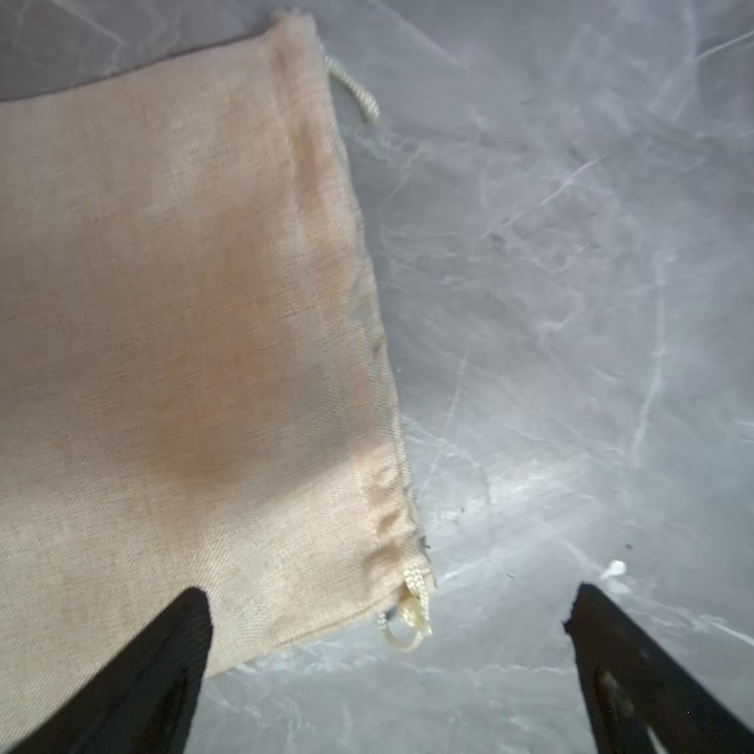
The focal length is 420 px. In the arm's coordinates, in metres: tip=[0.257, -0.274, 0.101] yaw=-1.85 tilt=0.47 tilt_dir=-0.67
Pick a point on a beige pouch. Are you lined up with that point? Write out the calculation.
Beige pouch: at (102, 404)
Going straight down, the gripper lands at: (355, 491)
Offset right in the image ≈ -0.096 m
Offset up in the image ≈ 0.036 m
Image right, in the arm's axes = (cos(yaw), sin(yaw)) = (cos(-1.85), sin(-1.85)) = (-0.276, -0.961)
Image up, in the arm's axes = (-sin(yaw), cos(yaw)) = (0.961, -0.276)
Move = offset right · image right + offset up · image up = -0.096 · (-0.276, -0.961) + 0.036 · (0.961, -0.276) = (0.061, 0.082) m
Goal = tip + move = (0.257, -0.274) + (0.061, 0.082) = (0.318, -0.192) m
Distance to move = √(0.061² + 0.082²) = 0.102 m
Lined up (within 0.02 m)? 0.102 ≥ 0.02, so no
